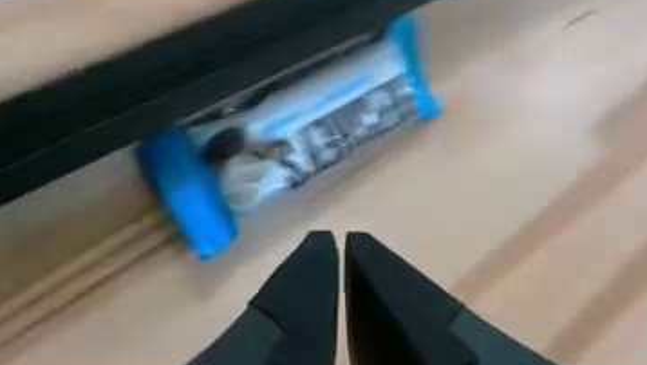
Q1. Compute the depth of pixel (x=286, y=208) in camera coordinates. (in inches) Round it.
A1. 7

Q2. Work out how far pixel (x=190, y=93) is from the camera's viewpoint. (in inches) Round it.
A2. 6

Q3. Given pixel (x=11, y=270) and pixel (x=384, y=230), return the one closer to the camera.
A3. pixel (x=11, y=270)

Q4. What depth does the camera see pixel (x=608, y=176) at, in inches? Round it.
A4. 9

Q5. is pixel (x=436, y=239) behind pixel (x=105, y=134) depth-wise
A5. Yes.

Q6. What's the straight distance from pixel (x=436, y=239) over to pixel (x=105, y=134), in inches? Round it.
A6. 4

